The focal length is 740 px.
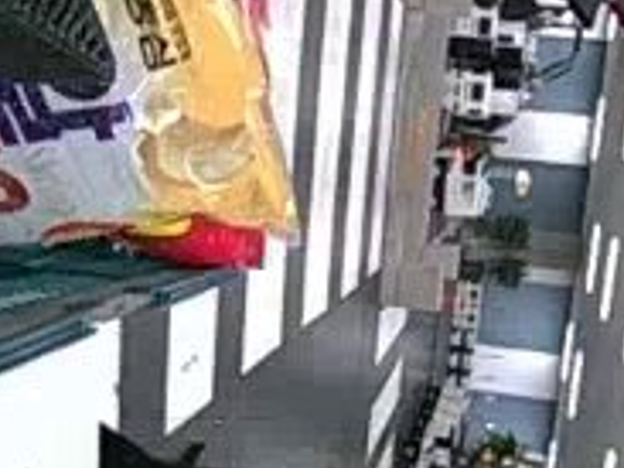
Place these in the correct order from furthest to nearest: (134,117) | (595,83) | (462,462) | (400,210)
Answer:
(595,83), (462,462), (400,210), (134,117)

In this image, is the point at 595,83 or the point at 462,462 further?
the point at 595,83

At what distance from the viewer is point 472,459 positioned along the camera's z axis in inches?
412.40

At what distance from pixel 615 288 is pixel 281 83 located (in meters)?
7.64

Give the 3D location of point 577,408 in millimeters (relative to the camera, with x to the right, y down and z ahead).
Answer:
(4279, 2795, 11385)

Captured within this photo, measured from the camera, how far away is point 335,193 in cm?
468.7

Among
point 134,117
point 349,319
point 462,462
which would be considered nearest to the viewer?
point 134,117

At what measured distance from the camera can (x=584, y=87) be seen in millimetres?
13038

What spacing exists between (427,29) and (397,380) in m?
3.91

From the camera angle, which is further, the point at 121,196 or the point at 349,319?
the point at 349,319

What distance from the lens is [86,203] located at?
32.1cm

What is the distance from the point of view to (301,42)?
3680mm

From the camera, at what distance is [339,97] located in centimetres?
448.5

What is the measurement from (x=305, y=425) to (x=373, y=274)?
2.01 m

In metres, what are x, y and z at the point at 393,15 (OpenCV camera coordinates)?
(0.658, -1.708, 5.875)

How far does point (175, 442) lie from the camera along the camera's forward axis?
106.82 inches

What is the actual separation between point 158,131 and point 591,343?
1170.8cm

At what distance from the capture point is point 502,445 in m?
10.53

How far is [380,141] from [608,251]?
607.0cm

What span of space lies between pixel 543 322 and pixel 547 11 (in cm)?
580.7

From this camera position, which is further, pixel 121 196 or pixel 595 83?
pixel 595 83

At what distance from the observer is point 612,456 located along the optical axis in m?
8.19

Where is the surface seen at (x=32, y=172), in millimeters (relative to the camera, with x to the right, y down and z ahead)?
(-111, -24, 310)
